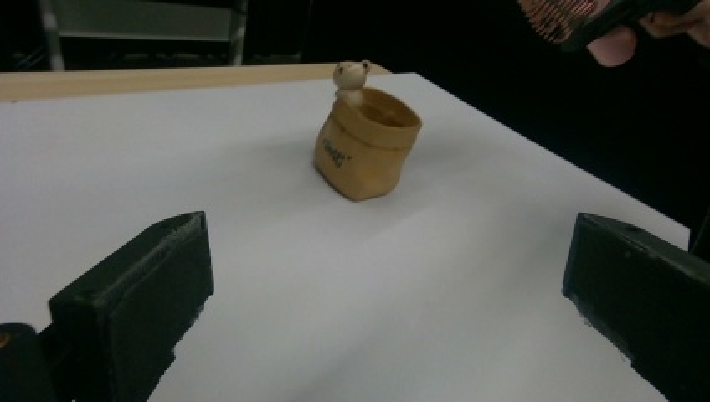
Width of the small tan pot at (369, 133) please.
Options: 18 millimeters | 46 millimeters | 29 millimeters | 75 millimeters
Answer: 75 millimeters
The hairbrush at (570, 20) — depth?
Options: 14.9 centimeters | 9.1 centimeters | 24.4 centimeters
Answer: 24.4 centimeters
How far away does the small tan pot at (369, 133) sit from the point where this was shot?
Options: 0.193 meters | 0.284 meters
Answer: 0.284 meters
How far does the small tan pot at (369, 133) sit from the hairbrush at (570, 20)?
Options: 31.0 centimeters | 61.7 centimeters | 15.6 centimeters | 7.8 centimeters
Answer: 15.6 centimeters
